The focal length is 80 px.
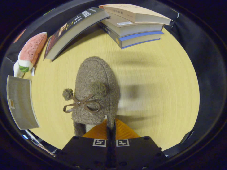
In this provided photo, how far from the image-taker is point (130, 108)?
6.37 inches

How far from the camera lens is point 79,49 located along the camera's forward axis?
209 millimetres

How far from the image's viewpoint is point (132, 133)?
0.082 m

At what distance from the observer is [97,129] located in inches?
3.74

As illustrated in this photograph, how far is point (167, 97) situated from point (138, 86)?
0.091m

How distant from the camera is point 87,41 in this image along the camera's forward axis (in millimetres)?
215

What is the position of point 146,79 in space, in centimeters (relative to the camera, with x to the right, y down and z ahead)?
(8.1, -1.7, 17.5)

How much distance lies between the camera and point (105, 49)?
7.89 inches

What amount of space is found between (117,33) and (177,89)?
237mm

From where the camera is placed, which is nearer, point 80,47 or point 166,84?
point 166,84

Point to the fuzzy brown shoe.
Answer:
(95, 92)

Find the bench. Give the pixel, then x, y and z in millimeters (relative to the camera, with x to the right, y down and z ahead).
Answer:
(154,78), at (104, -21, 174)

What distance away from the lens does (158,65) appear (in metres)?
0.180

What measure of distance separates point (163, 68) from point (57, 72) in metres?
0.326

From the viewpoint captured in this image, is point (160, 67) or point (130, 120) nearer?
point (130, 120)

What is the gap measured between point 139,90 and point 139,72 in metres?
0.051

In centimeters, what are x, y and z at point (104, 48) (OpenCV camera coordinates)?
(-2.7, -12.5, 20.1)

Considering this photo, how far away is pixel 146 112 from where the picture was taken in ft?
0.515

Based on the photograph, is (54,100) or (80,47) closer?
(54,100)
